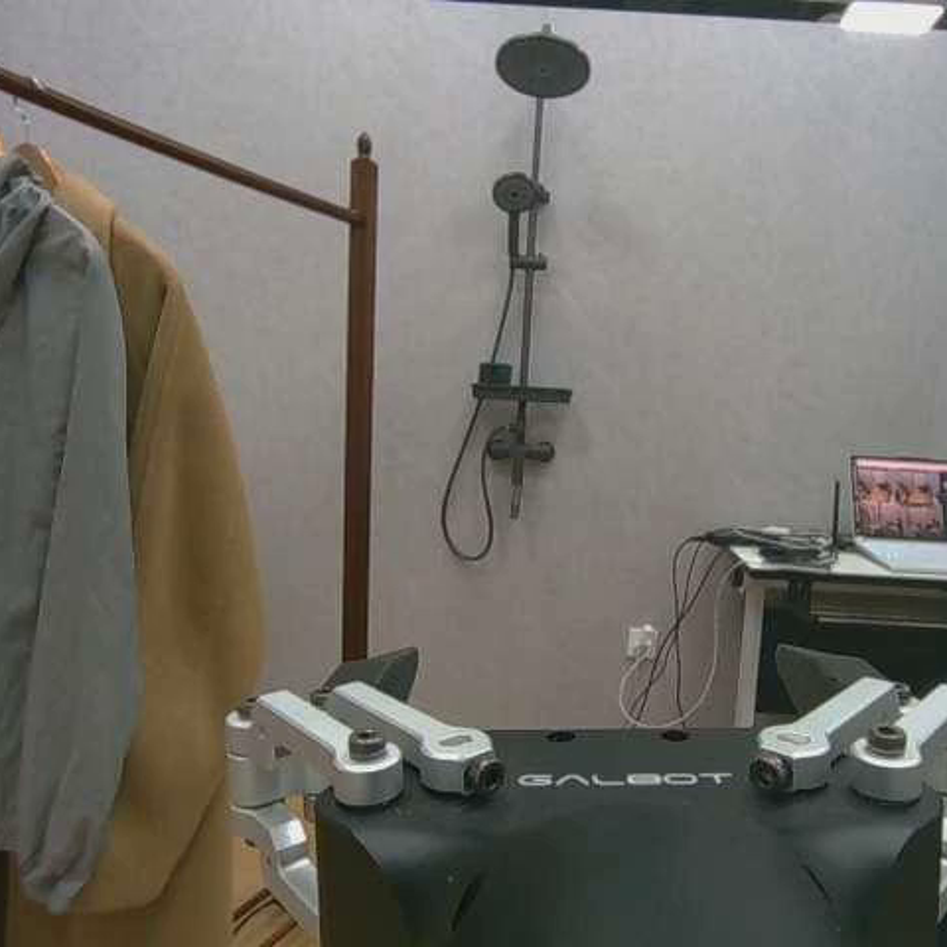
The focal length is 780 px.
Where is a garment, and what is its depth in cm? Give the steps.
Pixel: (28, 403)
Opposite edges: (16, 158), (51, 909)
Apparent size = √((51 − 16)² + (909 − 158)²) = 752 px
True size ≈ 70.9 cm
Distance = focal length × true size ÷ apparent size = 780 × 70.9 ÷ 752 = 73.5 cm
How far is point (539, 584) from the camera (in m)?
2.325
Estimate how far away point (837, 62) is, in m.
2.167
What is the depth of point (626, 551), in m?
2.311
